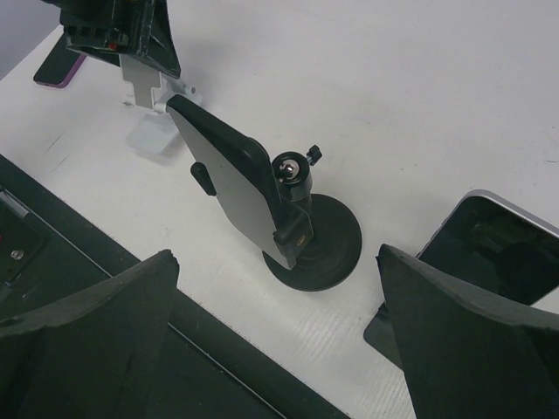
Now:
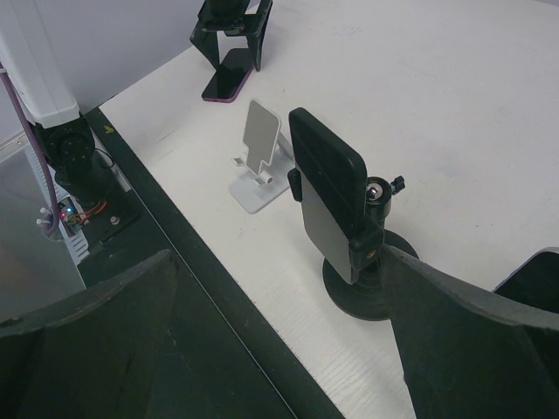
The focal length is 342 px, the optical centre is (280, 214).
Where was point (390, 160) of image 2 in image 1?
[306, 118]
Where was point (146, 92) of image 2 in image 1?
[15, 92]
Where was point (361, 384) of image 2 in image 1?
[325, 355]
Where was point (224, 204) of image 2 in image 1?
[142, 205]
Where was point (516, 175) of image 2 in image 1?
[428, 110]
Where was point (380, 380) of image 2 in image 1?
[342, 346]
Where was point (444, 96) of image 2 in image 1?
[346, 40]
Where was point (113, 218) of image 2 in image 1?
[14, 253]
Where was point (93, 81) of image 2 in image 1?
out of view
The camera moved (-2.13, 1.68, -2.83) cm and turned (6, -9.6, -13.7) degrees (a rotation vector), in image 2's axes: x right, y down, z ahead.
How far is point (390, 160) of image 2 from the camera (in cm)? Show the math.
Match in image 1: (306, 118)
Lens distortion: small
Corrected for the turn = (306, 118) rotated by (-6, 9.6, 13.7) degrees = (381, 169)
Disparity in x = 381 - 390 = -9 px, too small to triangulate
Depth ≈ 48.0 cm
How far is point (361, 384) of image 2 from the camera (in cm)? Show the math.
Match in image 1: (325, 355)
Lens distortion: small
Corrected for the turn = (325, 355) rotated by (-6, 9.6, 13.7) degrees = (346, 418)
Disparity in y = 418 - 384 = 34 px
Pixels from centre = 418 - 214 = 204 px
Depth = (focal length * move down - pixels from centre * move ahead) / disparity = (342 * 1.68 - 204 * (-2.83)) / 34 = (574.56 - (-577.32)) / 34 = 1151.88 / 34 = 33.9 cm
